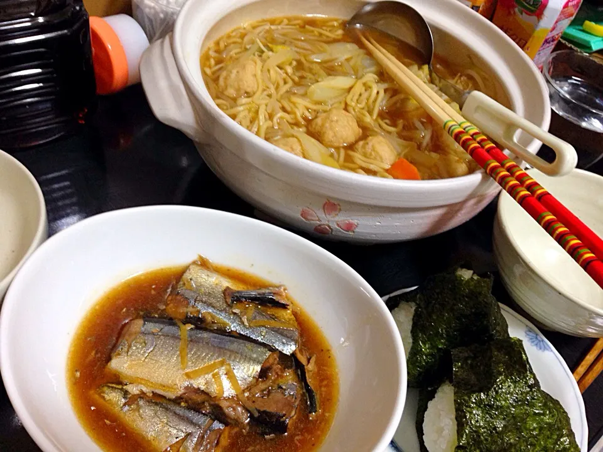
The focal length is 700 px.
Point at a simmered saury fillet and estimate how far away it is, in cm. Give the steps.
Position in the image: (210, 373)
Endpoints: (117, 345), (298, 402)
Span in pixels = √((298 − 117)² + (402 − 345)²) = 190 px
Physical span ≈ 9.3 cm
Depth = focal length × physical span ÷ span in pixels = 700 × 9.3 ÷ 190 = 34.3 cm
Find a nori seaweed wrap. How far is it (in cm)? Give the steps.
Position in the image: (447, 322)
Endpoints: (408, 383), (490, 277)
Span in pixels = √((490 − 408)² + (383 − 277)²) = 134 px
Physical span ≈ 7.2 cm
Depth = focal length × physical span ÷ span in pixels = 700 × 7.2 ÷ 134 = 37.6 cm
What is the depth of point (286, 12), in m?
0.502
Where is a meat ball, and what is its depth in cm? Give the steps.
Position in the image: (335, 128)
Endpoints: (309, 125), (362, 131)
Span in pixels = √((362 − 309)² + (131 − 125)²) = 53 px
Physical span ≈ 3.2 cm
Depth = focal length × physical span ÷ span in pixels = 700 × 3.2 ÷ 53 = 42.3 cm
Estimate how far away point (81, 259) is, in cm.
36.2
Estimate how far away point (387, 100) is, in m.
0.475
